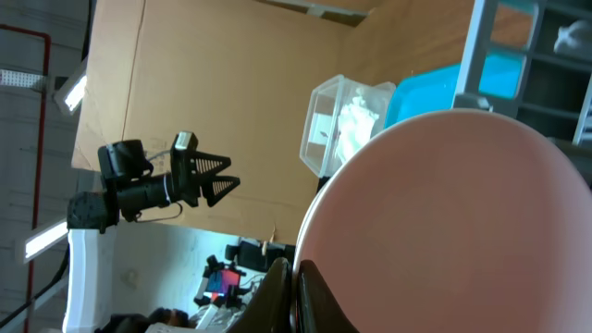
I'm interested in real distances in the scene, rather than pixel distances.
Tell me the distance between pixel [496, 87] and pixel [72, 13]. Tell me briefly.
They're about 377.0 centimeters apart.

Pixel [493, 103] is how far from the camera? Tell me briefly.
Its depth is about 19.0 centimeters.

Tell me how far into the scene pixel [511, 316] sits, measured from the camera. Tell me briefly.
14.1 centimeters from the camera.

